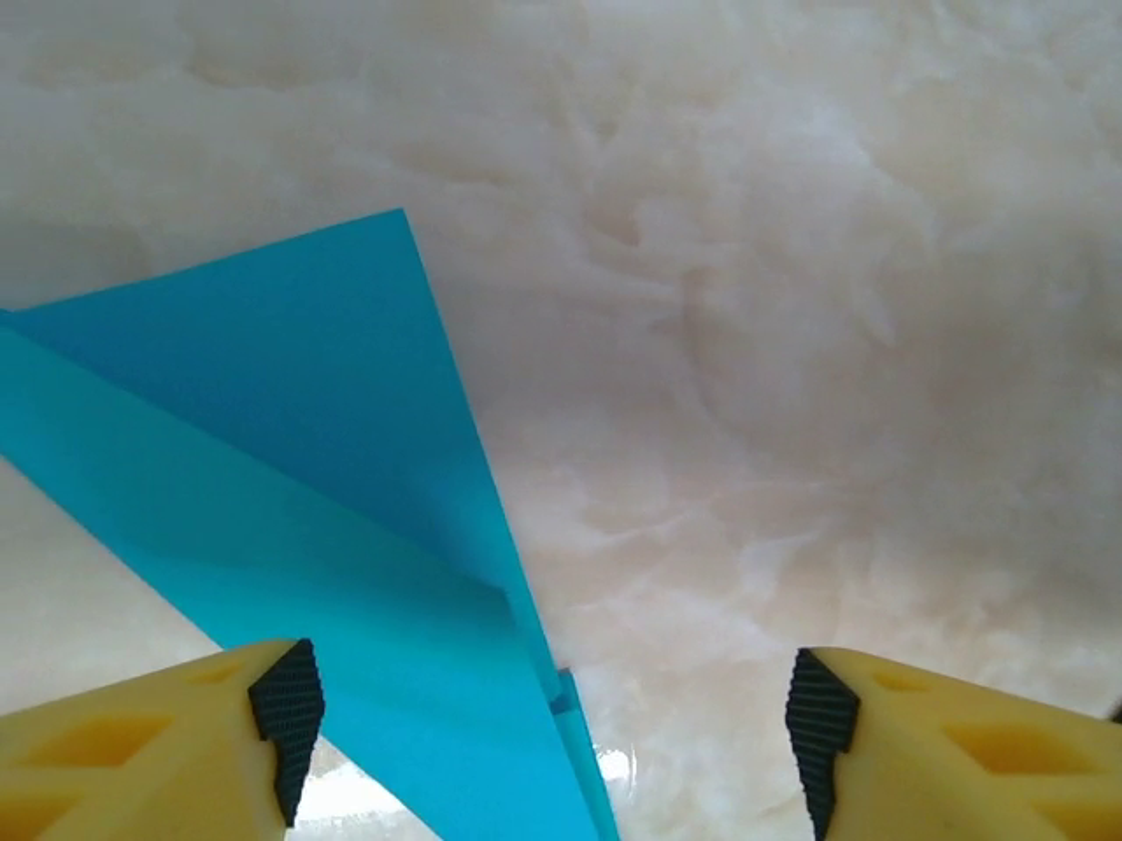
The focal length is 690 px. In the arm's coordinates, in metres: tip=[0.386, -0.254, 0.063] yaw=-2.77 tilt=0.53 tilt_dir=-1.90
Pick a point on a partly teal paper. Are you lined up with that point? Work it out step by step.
Partly teal paper: at (302, 351)
Going straight down, the gripper lands at: (473, 585)
Gap right in the picture ≈ -0.032 m
Gap up in the picture ≈ 0.046 m
Picture right, in the arm's axes = (cos(yaw), sin(yaw)) = (cos(-2.77), sin(-2.77)) = (-0.932, -0.363)
Picture up, in the arm's axes = (-sin(yaw), cos(yaw)) = (0.363, -0.932)
Move = gap right * picture right + gap up * picture up = -0.032 * (-0.932, -0.363) + 0.046 * (0.363, -0.932) = (0.047, -0.031) m
Target = tip + move = (0.386, -0.254) + (0.047, -0.031) = (0.433, -0.285) m
Length of the move = sqrt(0.047^2 + (-0.031)^2) = 0.056 m
Lined up (within 0.02 m)? 0.056 >= 0.02, so no
